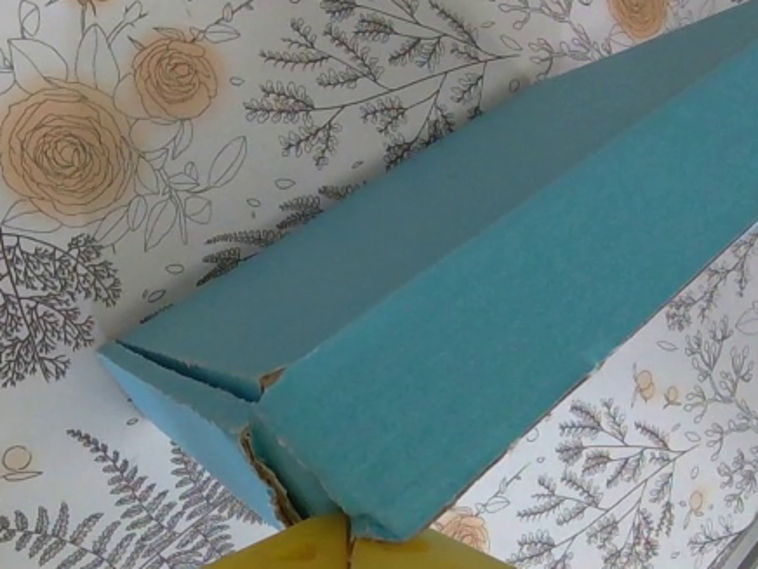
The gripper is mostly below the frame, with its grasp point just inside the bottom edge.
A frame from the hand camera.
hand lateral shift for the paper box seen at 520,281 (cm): right 2.7
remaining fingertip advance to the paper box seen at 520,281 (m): 0.027
